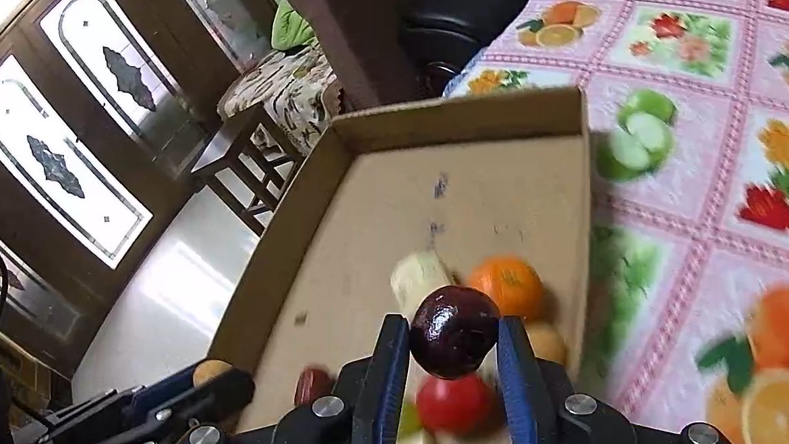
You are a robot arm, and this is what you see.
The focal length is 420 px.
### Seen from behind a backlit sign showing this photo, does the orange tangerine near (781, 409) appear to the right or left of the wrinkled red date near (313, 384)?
left

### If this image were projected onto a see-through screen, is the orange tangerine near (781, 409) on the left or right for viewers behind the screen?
left

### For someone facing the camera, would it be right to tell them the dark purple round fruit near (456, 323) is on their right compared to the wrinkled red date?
no

